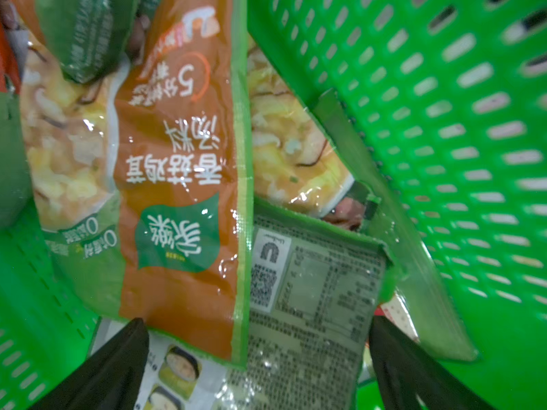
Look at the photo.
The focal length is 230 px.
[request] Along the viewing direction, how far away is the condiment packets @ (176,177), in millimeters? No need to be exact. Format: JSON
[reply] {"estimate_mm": 78}
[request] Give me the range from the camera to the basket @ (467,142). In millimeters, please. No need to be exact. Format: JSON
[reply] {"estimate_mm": 69}
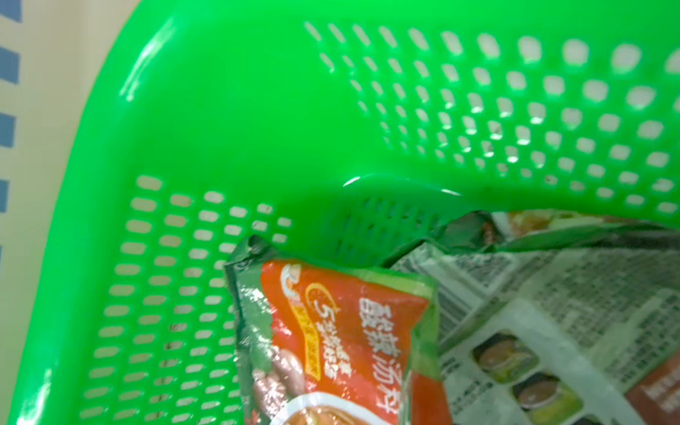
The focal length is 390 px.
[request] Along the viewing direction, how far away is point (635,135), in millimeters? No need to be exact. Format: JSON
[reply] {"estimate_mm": 81}
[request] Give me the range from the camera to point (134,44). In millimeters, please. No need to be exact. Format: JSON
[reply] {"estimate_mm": 110}
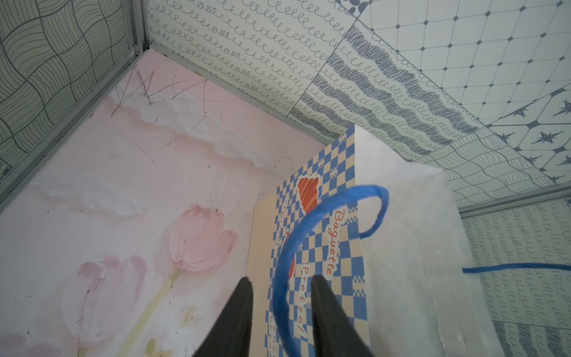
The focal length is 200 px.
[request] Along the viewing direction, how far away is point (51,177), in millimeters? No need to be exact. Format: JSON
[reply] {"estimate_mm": 292}
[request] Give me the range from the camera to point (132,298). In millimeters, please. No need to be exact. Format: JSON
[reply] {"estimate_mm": 284}
